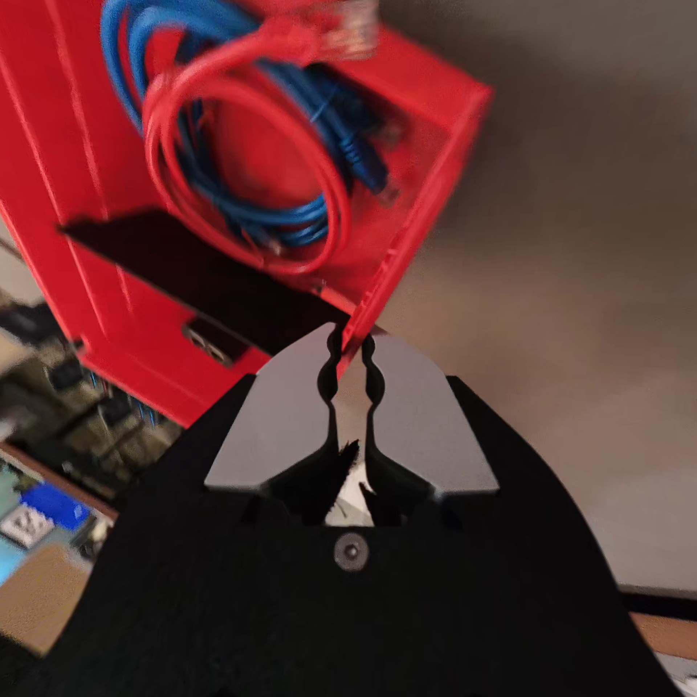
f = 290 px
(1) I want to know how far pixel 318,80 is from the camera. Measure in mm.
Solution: It's about 120 millimeters away.
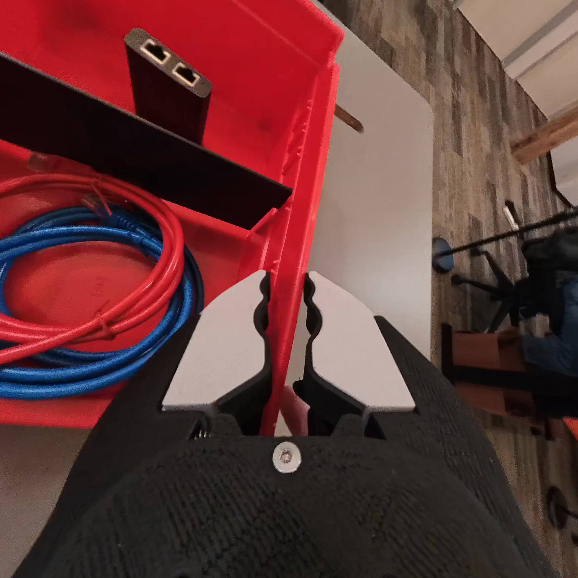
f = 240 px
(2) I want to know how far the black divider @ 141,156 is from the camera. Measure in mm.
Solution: It's about 140 millimeters away.
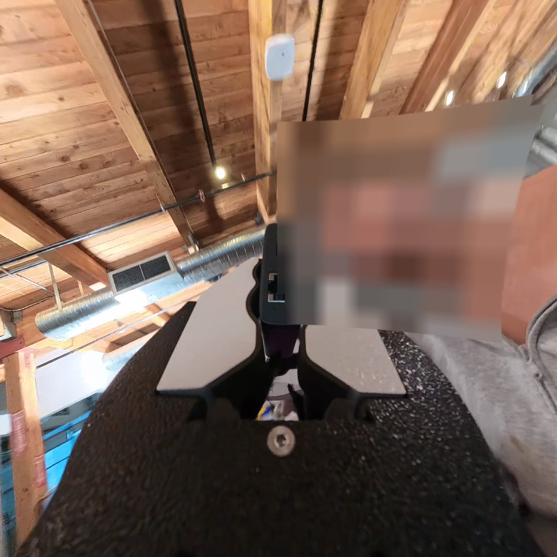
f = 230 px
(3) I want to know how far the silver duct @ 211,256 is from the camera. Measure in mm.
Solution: It's about 2940 millimeters away.
